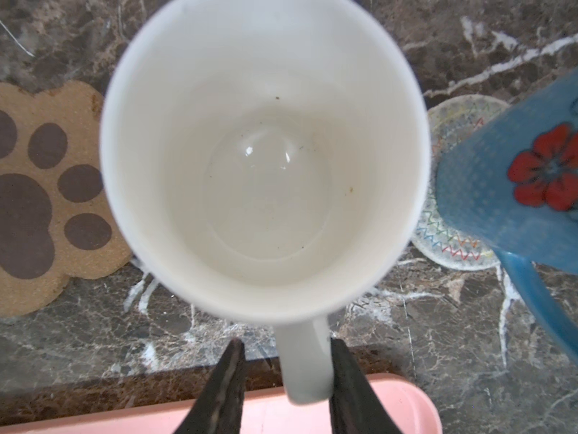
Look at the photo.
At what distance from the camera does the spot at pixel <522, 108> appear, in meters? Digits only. 0.102
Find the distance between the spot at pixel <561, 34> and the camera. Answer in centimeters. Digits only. 17.7
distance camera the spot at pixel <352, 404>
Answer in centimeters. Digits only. 6.4
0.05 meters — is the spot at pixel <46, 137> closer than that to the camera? No
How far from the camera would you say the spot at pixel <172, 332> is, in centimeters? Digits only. 14.5
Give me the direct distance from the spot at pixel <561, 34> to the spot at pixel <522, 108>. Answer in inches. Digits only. 5.8
